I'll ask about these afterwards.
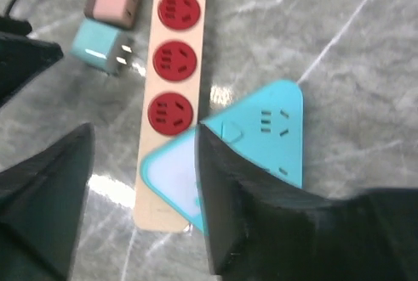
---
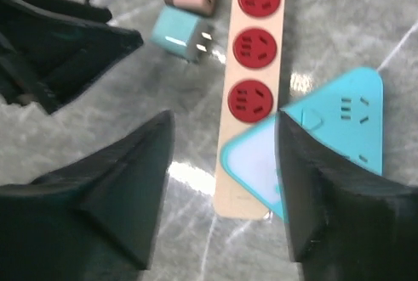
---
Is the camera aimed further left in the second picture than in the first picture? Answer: yes
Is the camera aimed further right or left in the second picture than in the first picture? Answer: left
